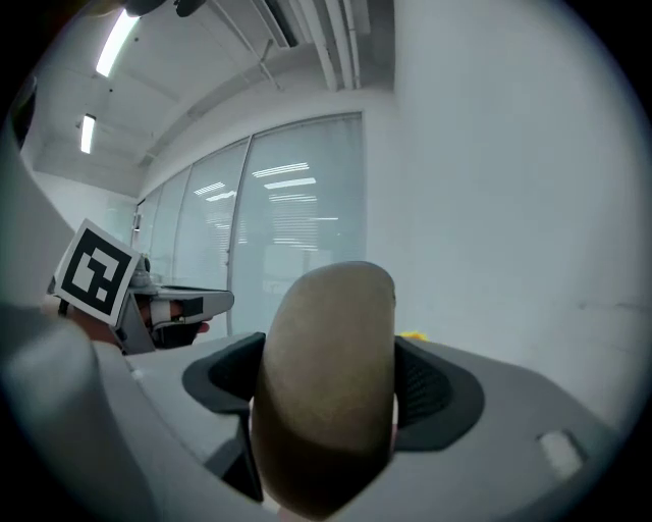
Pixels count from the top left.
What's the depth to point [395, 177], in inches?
34.4 in.
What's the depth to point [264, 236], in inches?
43.4 in.
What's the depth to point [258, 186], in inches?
45.5 in.
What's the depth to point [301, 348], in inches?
2.6 in.
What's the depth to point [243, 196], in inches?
46.7 in.
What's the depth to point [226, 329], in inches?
45.2 in.
